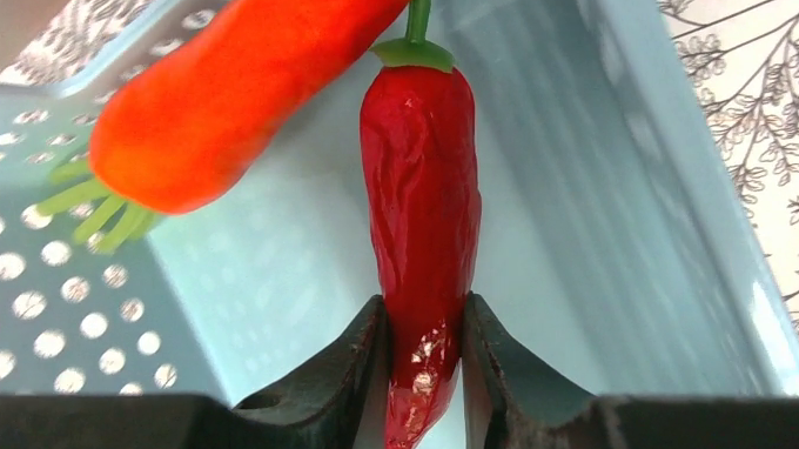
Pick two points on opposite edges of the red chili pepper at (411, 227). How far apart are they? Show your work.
True size ~ 2.6 cm
Endpoints: (370, 230), (479, 223)
Size in pixels = sqrt((479 - 370)**2 + (230 - 223)**2) = 109 px
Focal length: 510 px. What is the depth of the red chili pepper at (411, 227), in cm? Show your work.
Distance from the camera = focal length * true size / size in pixels = 510 * 2.6 / 109 = 12.2 cm
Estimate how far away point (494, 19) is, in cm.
14.7
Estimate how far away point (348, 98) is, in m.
0.170
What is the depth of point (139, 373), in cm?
19.7
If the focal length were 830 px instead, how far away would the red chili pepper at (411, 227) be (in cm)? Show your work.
Distance from the camera = focal length * true size / size in pixels = 830 * 2.6 / 109 = 19.8 cm
